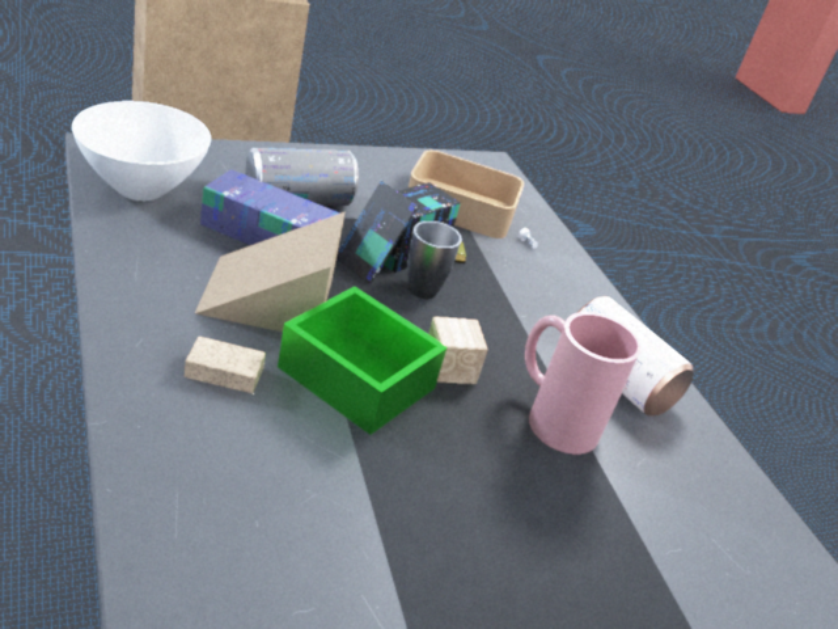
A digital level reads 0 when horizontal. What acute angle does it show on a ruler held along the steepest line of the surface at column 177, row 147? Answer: approximately 56 deg
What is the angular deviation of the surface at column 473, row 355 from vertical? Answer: approximately 1 deg
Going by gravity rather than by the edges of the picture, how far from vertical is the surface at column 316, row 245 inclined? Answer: approximately 54 deg
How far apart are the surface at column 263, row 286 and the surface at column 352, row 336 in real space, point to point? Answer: approximately 4.0 inches
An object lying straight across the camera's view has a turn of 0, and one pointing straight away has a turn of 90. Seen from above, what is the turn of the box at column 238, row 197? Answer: approximately 22 deg
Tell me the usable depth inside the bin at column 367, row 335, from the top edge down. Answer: approximately 1.8 inches
